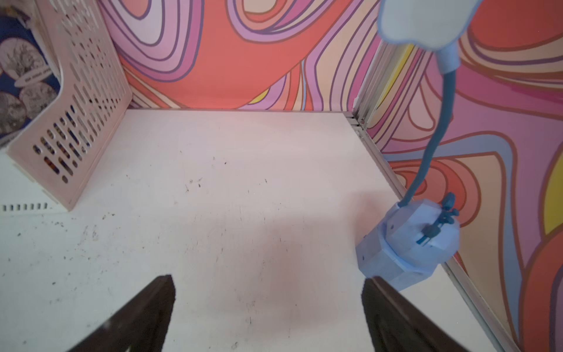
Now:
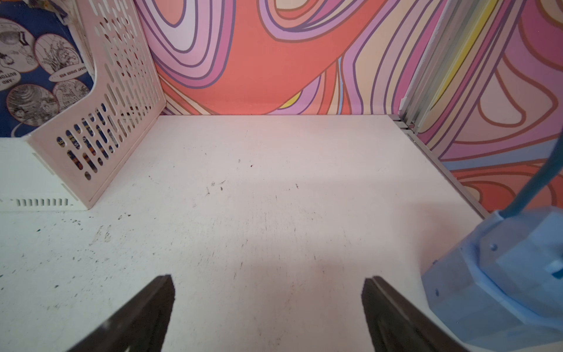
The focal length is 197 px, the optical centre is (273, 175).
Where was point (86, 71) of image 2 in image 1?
[51, 73]
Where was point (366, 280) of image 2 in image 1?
on the gripper
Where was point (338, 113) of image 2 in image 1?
[302, 109]
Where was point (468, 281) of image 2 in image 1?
[378, 248]
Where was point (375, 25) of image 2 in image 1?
[333, 35]
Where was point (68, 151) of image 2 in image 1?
[44, 158]
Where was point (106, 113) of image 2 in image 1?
[75, 114]
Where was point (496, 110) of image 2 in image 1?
[418, 116]
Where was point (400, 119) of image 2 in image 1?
[353, 116]
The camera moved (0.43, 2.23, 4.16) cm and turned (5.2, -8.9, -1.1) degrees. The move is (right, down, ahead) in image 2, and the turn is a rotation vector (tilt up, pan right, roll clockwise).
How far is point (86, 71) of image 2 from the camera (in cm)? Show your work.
In image 1: (51, 73)
Lens distortion: small, but non-square pixels can throw off triangulation
Depth ≈ 23.3 cm
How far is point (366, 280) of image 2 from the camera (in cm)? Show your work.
In image 1: it moves with the camera, so can't triangulate
Depth ≈ 8.9 cm
